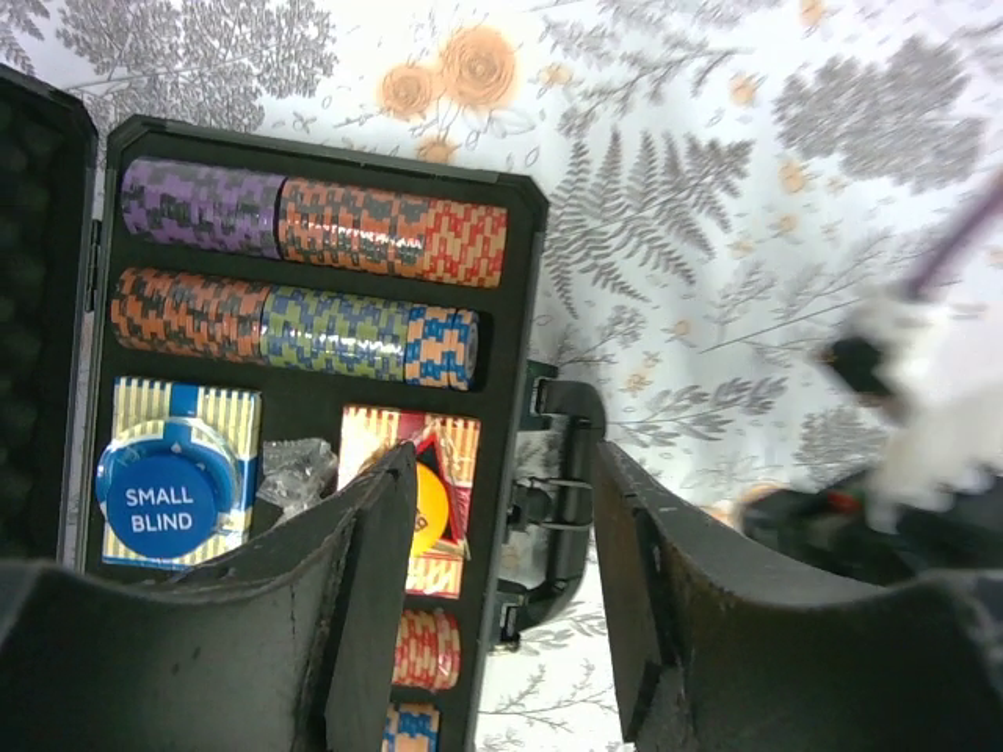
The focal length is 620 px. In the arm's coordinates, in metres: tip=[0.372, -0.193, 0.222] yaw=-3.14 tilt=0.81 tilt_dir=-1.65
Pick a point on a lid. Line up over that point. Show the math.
Lid: at (47, 129)
Going straight down, the gripper lands at: (480, 399)
Error right in the image ≈ -0.187 m
Error up in the image ≈ 0.121 m
Image right, in the arm's axes = (cos(yaw), sin(yaw)) = (cos(-3.14), sin(-3.14)) = (-1.000, -0.002)
Image up, in the arm's axes = (-sin(yaw), cos(yaw)) = (0.002, -1.000)
Move = error right · image right + error up · image up = -0.187 · (-1.000, -0.002) + 0.121 · (0.002, -1.000) = (0.187, -0.121) m
Goal = tip + move = (0.372, -0.193) + (0.187, -0.121) = (0.559, -0.314) m
Distance to move = √(0.187² + (-0.121)²) = 0.223 m
Lined up before moving (within 0.02 m)? 0.223 ≥ 0.02, so no
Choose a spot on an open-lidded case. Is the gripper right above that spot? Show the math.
Open-lidded case: at (68, 259)
Going straight down, the gripper lands at: (480, 399)
Error right in the image ≈ -0.190 m
Error up in the image ≈ 0.067 m
Image right, in the arm's axes = (cos(yaw), sin(yaw)) = (cos(-3.14), sin(-3.14)) = (-1.000, -0.002)
Image up, in the arm's axes = (-sin(yaw), cos(yaw)) = (0.002, -1.000)
Move = error right · image right + error up · image up = -0.190 · (-1.000, -0.002) + 0.067 · (0.002, -1.000) = (0.190, -0.067) m
Goal = tip + move = (0.372, -0.193) + (0.190, -0.067) = (0.562, -0.260) m
Distance to move = √(0.190² + (-0.067)²) = 0.201 m
Lined up (within 0.02 m)? 0.201 ≥ 0.02, so no
